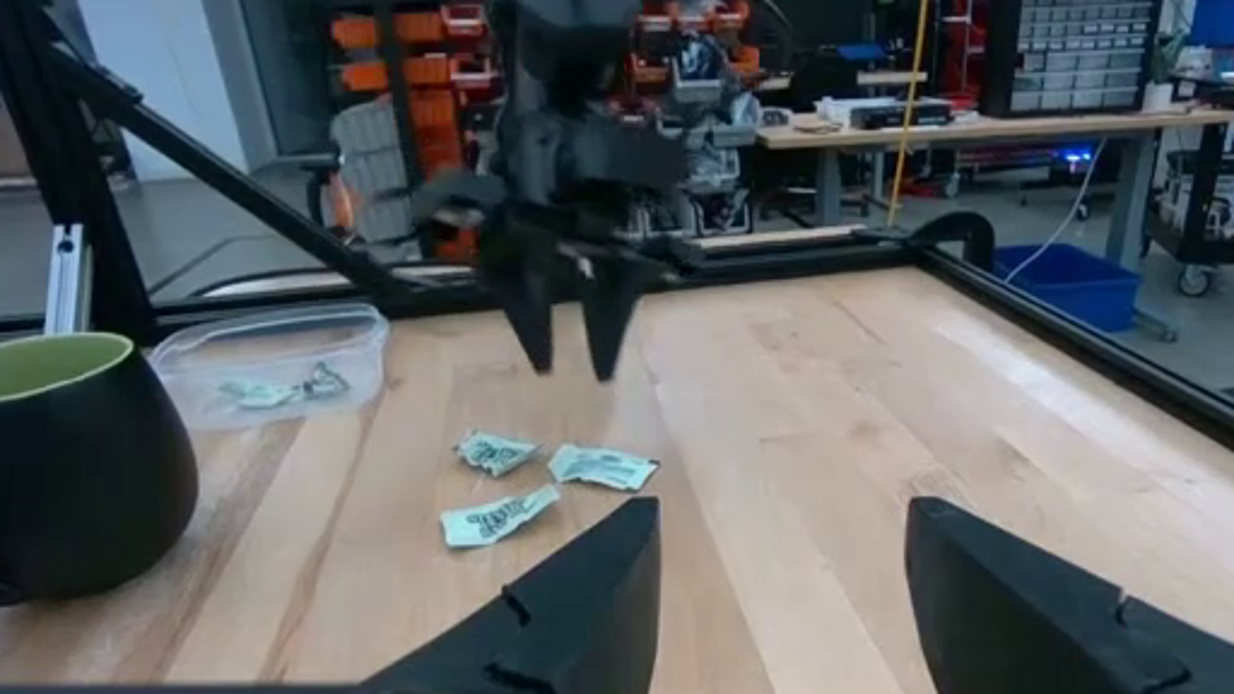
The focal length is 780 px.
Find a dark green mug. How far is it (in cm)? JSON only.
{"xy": [61, 449], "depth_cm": 32.3}
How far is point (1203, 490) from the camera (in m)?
0.401
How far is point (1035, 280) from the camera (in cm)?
279.8
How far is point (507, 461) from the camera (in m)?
0.456
